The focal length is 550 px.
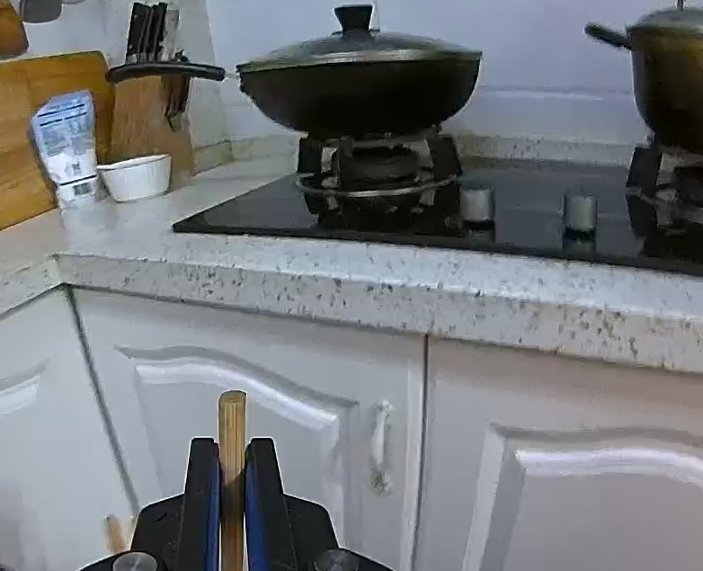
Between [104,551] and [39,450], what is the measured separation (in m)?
0.23

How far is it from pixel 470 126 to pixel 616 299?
0.62 metres

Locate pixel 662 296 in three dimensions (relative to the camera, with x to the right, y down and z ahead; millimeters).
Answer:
(233, 4, 364)

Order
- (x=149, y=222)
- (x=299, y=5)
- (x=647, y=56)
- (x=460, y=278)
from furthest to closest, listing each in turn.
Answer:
(x=299, y=5)
(x=149, y=222)
(x=647, y=56)
(x=460, y=278)

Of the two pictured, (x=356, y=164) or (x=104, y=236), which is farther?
(x=356, y=164)

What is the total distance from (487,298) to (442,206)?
0.700ft

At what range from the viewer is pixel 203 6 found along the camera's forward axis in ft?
3.30

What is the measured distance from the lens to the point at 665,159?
60.0cm

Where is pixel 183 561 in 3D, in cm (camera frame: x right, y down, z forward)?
(-2.5, 4.4, 7.7)

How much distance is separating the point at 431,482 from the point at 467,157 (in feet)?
1.85

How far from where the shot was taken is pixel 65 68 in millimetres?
859

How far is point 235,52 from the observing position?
1.04 meters

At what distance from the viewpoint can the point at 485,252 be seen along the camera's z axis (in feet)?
1.52

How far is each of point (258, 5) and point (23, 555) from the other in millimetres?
1031

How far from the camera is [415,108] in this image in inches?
24.95

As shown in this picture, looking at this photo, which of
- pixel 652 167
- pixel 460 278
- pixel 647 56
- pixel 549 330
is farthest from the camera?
pixel 652 167

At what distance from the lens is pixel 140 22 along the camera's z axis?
82.9 cm

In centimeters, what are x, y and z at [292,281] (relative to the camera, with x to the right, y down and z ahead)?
(-4.9, -0.3, 45.7)

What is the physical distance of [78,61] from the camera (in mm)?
890

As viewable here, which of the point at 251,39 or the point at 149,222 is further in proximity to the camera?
the point at 251,39

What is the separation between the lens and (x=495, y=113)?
35.32 inches

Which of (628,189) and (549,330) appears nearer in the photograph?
(549,330)

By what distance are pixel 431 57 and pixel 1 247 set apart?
603mm
